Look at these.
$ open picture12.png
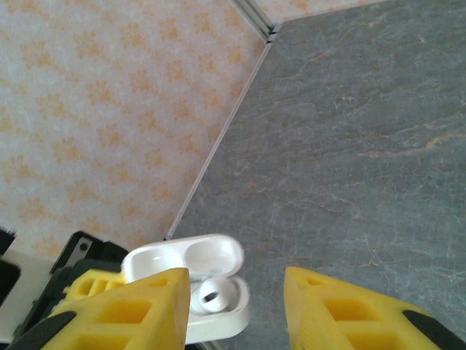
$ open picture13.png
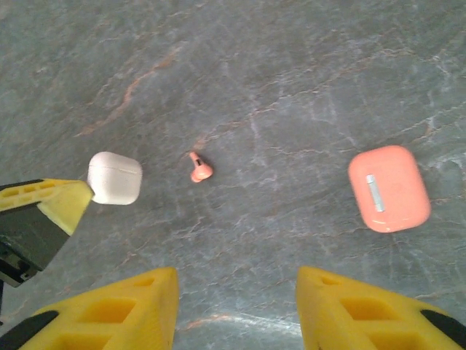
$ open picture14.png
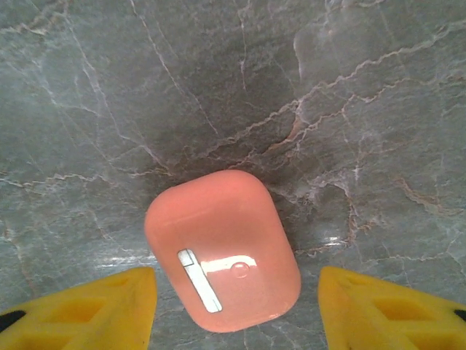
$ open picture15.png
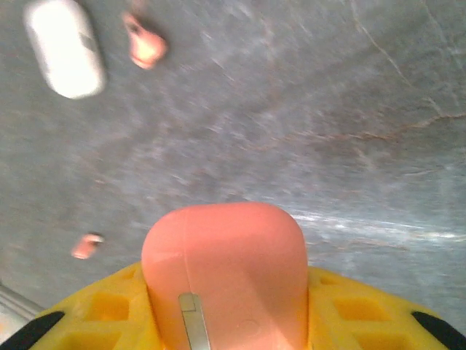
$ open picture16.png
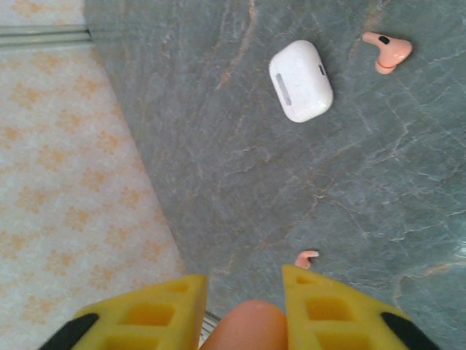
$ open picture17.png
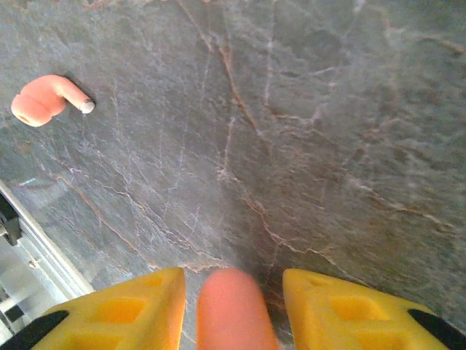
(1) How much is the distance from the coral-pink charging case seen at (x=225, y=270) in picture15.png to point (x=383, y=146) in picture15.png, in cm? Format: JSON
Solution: {"estimate_cm": 9.3}
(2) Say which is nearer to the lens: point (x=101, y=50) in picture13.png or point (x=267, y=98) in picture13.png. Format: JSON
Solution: {"estimate": "point (x=267, y=98) in picture13.png"}
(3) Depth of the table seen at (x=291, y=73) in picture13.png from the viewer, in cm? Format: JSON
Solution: {"estimate_cm": 24.5}
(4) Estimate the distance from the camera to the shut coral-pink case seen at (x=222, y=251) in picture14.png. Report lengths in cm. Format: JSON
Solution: {"estimate_cm": 9.0}
